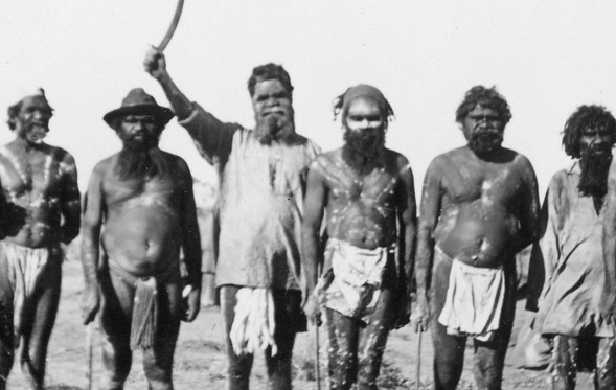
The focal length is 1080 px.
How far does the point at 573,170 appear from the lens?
662 centimetres

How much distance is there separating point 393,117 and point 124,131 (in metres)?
1.60

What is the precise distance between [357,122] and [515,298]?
138cm

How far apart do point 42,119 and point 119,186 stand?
24.4 inches

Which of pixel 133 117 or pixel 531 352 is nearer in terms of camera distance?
pixel 133 117

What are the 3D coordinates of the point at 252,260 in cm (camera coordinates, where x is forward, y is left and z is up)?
(652, 33, -40)

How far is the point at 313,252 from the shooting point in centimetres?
631

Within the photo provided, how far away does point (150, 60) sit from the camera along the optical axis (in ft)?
20.8

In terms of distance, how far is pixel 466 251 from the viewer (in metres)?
6.22

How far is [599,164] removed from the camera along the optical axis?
6.50 metres

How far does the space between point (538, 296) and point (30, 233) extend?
3.10 m

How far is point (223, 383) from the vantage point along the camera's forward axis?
33.5ft

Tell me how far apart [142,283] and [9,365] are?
92cm

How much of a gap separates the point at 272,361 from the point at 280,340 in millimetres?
135

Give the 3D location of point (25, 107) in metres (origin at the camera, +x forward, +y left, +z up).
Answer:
(6.50, 1.66, 0.52)

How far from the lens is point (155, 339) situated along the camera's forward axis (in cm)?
634

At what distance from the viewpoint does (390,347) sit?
40.7 feet

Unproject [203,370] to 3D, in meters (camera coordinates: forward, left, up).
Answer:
(10.80, 1.04, -1.76)

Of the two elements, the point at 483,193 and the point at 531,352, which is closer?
the point at 483,193

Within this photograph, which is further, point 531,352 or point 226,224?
point 531,352

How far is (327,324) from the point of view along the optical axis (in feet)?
20.7
